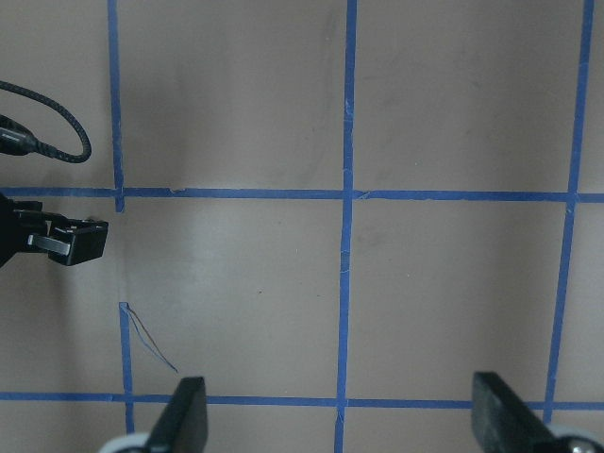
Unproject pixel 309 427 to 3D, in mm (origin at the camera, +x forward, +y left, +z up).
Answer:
(510, -6, -233)

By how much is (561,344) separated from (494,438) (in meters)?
0.436

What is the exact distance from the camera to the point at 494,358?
49.4cm

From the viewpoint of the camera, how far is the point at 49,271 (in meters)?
0.487

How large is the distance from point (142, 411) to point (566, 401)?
49.0cm

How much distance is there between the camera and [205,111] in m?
0.458

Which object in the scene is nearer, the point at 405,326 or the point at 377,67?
the point at 377,67

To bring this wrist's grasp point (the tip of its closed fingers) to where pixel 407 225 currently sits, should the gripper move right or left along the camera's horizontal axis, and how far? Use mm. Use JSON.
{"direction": "right", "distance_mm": 99}

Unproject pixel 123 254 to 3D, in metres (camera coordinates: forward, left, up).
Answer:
(0.483, 0.199, -0.031)

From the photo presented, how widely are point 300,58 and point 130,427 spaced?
0.458 m

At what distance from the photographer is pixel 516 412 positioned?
4.62 inches

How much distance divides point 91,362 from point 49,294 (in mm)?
90

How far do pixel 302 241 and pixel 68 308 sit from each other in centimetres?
27.5

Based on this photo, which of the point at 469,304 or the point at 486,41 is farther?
the point at 469,304

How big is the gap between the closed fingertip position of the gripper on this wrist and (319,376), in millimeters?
358

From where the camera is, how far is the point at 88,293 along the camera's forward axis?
49.0 centimetres

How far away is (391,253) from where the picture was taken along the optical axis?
1.566 feet

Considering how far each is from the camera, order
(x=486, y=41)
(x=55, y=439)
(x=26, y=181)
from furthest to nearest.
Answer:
(x=55, y=439) → (x=26, y=181) → (x=486, y=41)

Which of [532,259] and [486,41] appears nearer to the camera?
[486,41]

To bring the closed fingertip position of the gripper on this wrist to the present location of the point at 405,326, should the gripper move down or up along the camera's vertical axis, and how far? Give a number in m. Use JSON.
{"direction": "down", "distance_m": 0.053}

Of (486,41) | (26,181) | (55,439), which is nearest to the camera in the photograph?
(486,41)

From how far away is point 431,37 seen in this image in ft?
1.455

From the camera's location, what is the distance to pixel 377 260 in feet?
1.571

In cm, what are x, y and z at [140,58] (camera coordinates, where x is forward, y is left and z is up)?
(45.1, 16.8, 17.2)

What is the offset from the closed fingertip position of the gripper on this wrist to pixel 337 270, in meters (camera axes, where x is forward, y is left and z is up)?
(0.321, -0.025, 0.010)

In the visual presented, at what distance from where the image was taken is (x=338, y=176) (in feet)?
1.529

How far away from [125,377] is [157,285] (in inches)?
4.65
